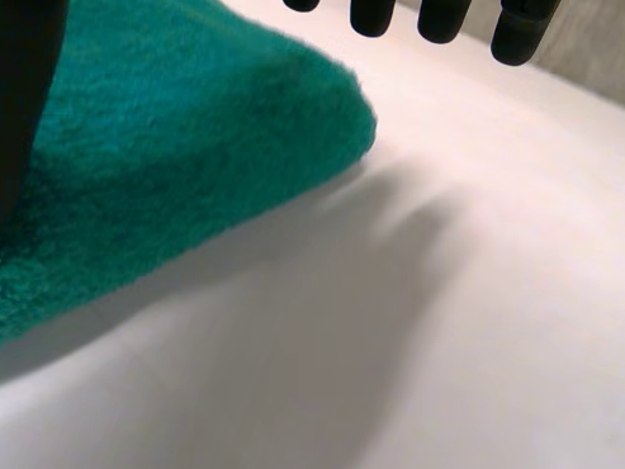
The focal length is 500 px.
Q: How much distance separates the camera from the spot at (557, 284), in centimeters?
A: approx. 20.8 centimeters
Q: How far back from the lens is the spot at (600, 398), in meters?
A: approx. 0.170 meters
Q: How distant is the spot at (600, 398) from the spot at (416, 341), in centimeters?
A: approx. 6.3 centimeters
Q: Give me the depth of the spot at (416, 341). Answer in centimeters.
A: approx. 16.5 centimeters
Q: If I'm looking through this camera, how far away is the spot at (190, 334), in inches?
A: approx. 5.7 inches
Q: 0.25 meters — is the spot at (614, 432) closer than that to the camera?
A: yep
